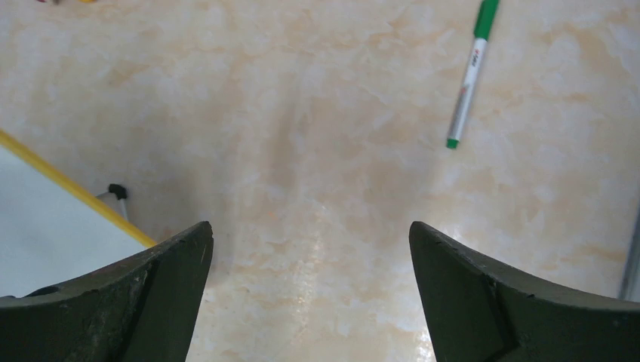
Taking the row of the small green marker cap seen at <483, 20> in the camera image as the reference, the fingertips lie below it.
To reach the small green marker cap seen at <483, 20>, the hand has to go right.
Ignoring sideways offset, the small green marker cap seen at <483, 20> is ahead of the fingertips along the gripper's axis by 21.7 centimetres.
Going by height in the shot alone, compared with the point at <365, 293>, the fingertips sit higher.
